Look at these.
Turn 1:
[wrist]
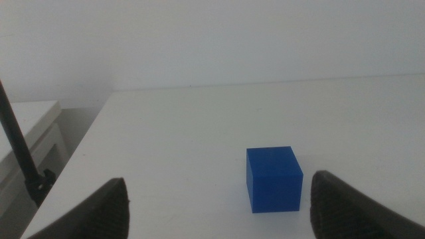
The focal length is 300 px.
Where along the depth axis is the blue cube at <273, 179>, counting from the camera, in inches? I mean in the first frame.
about 11.6 inches

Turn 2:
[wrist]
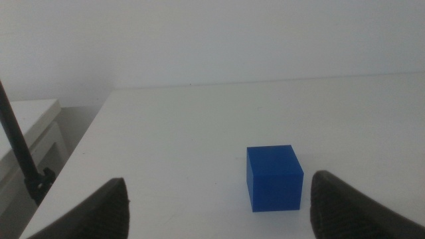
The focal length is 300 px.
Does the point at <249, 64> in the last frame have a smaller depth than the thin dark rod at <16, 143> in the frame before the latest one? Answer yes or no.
no

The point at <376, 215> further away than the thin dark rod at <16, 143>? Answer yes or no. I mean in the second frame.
no

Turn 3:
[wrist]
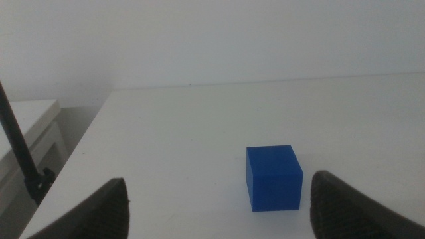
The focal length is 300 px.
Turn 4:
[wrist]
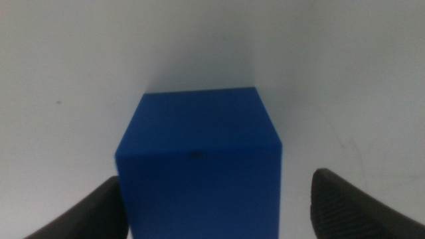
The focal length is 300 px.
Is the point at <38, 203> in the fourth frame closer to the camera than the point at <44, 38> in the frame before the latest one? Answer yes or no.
yes

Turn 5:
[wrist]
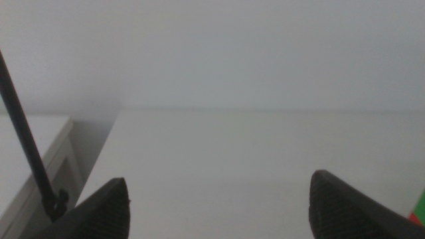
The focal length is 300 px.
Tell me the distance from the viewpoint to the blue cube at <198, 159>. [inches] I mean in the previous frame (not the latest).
about 3.7 inches

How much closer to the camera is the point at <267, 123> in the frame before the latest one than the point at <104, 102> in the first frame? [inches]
21.0 inches

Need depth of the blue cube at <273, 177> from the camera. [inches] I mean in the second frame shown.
about 11.6 inches

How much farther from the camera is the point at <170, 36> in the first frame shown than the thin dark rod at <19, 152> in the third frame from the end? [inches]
6.8 inches

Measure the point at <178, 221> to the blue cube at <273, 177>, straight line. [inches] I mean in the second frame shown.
about 4.4 inches

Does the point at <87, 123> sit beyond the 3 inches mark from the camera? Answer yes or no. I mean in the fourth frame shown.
yes

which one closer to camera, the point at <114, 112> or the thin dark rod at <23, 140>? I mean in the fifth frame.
the thin dark rod at <23, 140>

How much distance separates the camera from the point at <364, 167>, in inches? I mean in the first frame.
about 14.8 inches

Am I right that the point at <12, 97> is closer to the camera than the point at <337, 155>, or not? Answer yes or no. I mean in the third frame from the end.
no

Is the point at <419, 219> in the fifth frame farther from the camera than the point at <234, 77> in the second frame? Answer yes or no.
no

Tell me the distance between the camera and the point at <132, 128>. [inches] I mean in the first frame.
about 19.5 inches

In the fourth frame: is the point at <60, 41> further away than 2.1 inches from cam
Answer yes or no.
yes

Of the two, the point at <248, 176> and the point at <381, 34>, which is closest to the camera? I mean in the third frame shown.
the point at <248, 176>

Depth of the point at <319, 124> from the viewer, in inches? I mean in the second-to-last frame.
about 5.8 inches

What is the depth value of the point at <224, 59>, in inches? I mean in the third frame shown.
about 23.8 inches

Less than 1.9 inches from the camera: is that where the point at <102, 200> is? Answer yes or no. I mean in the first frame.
no

